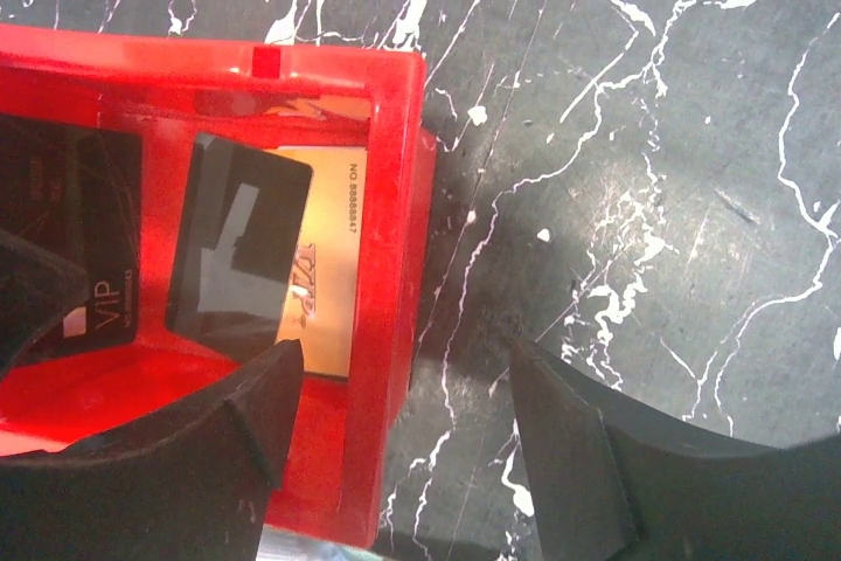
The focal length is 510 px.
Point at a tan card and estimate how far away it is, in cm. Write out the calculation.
Pixel: (319, 304)
Edges: (318, 147), (318, 373)
Span in the image = 373 - 147 = 226 px
Actual span: about 8.6 cm
Depth = focal length * actual span / span in the image = 510 * 8.6 / 226 = 19.4 cm
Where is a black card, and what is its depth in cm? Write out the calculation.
Pixel: (248, 184)
Edges: (212, 349), (255, 150)
Span in the image = sqrt((255 - 212)^2 + (349 - 150)^2) = 204 px
Actual span: about 8.4 cm
Depth = focal length * actual span / span in the image = 510 * 8.4 / 204 = 21.0 cm
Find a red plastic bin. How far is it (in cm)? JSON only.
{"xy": [117, 76], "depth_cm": 12.3}
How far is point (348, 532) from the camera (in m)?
0.125
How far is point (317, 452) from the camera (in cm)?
15.2
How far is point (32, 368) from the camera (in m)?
0.181
